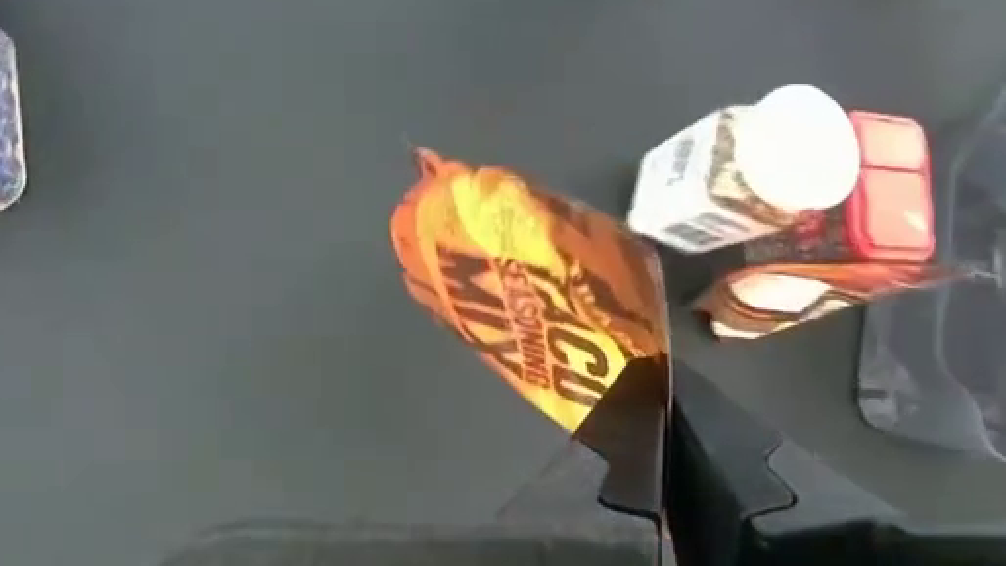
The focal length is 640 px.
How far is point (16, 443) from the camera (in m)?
0.210
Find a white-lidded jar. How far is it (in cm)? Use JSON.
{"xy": [758, 165], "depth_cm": 22.6}
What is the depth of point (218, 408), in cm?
23.5
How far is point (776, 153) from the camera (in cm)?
22.6
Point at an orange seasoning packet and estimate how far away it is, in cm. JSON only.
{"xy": [531, 273], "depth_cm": 12.1}
